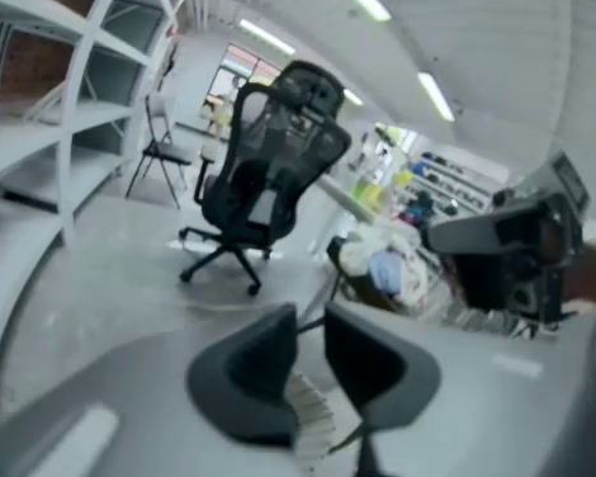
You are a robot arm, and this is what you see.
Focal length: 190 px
Q: what depth is pixel (302, 293) at
I need it in centimetres. No need to be exact.
A: I'd estimate 130 centimeters.
Q: Of the two, pixel (246, 280) and pixel (141, 277), which is closest to the camera?
A: pixel (141, 277)
Q: Can you estimate how far pixel (431, 85) is from pixel (445, 237)? I need it in centimetres. No need to be exact.
A: Somewhere around 302 centimeters.
Q: How far off is pixel (185, 209) from pixel (302, 293)? I need it in centimetres. No need to be exact.
A: Close to 112 centimeters.
Q: I'm trying to figure out if pixel (185, 209) or pixel (449, 280) is closer to the camera. Which?
A: The nearer one is pixel (449, 280).
